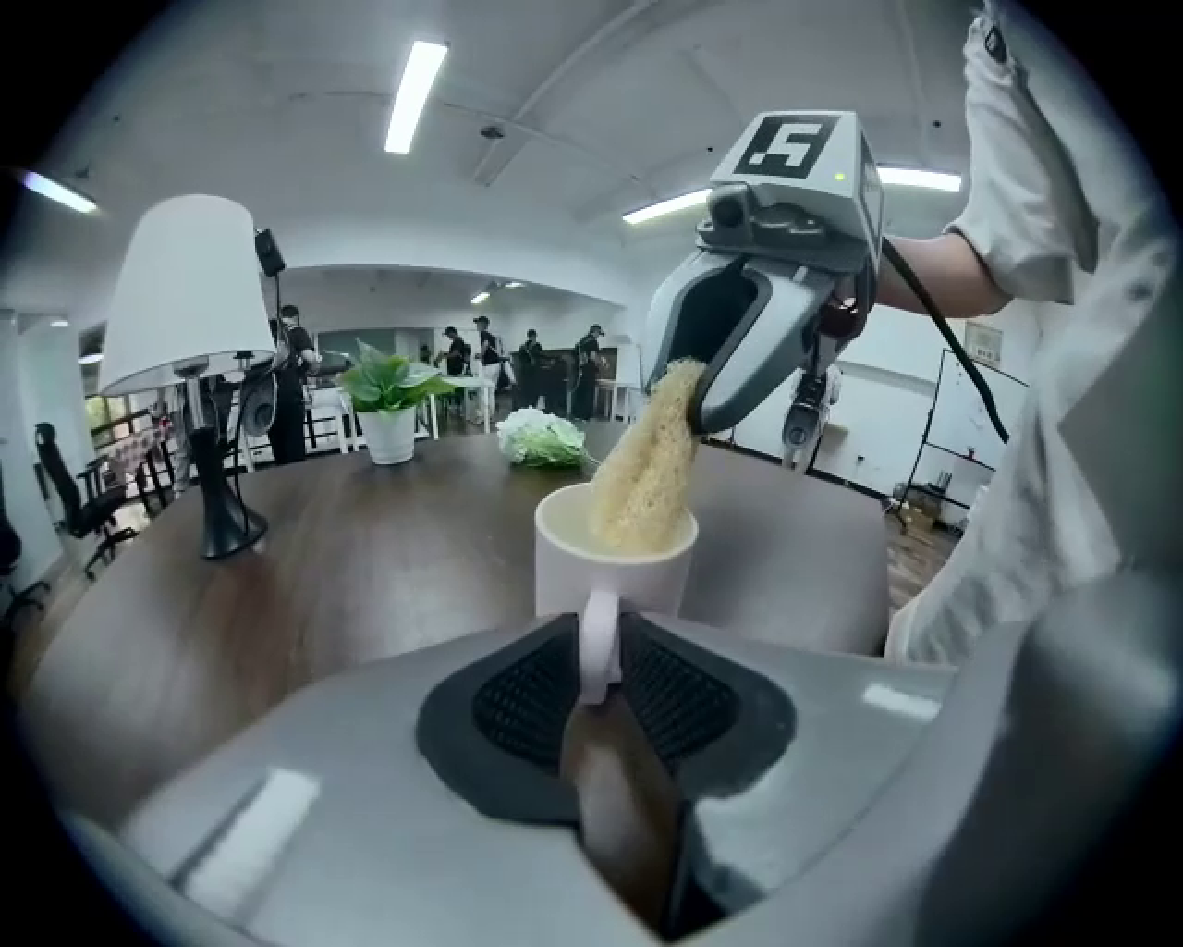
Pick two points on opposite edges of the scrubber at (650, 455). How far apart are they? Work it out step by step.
Physical span ≈ 3.9 cm
Edge pixels: (610, 452), (692, 460)
Apparent span = √((692 - 610)² + (460 - 452)²) = 82 px
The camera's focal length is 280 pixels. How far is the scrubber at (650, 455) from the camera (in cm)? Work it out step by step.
Distance from the camera = focal length · physical span / apparent span = 280 · 3.9 / 82 = 13.3 cm
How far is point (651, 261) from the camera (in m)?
3.93
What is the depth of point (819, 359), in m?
0.15
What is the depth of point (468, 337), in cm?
446.9
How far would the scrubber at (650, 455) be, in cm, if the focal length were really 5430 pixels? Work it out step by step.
Distance from the camera = focal length · physical span / apparent span = 5430 · 3.9 / 82 = 258.3 cm
